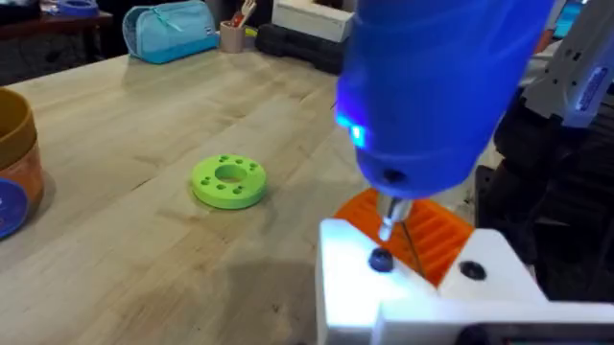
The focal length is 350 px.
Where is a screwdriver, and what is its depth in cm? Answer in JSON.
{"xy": [436, 86], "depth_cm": 9.6}
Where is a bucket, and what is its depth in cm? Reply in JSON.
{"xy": [14, 168], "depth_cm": 29.2}
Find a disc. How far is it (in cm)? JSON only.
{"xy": [228, 180], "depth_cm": 43.3}
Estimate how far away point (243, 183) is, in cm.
40.7
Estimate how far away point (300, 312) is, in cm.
30.8
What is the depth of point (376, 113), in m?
0.11
